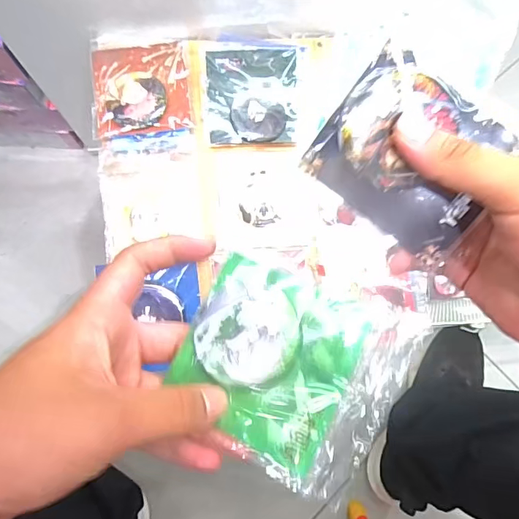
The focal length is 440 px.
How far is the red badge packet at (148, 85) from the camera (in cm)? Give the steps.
Edges: (93, 96), (189, 86)
True size ≈ 9.3 cm
Apparent size = √((189 − 93)² + (96 − 86)²) = 97 px
Distance from the camera = focal length × true size ÷ apparent size = 440 × 9.3 ÷ 97 = 42.2 cm
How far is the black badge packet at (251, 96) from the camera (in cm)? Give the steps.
Edges: (251, 46), (251, 144)
True size ≈ 9.7 cm
Apparent size = 144 − 46 = 98 px
Distance from the camera = focal length × true size ÷ apparent size = 440 × 9.7 ÷ 98 = 43.6 cm
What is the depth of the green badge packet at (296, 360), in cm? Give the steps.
Edges: (194, 316), (388, 414)
True size ≈ 11.2 cm
Apparent size = √((388 − 194)² + (414 − 316)²) = 217 px
Distance from the camera = focal length × true size ÷ apparent size = 440 × 11.2 ÷ 217 = 22.7 cm
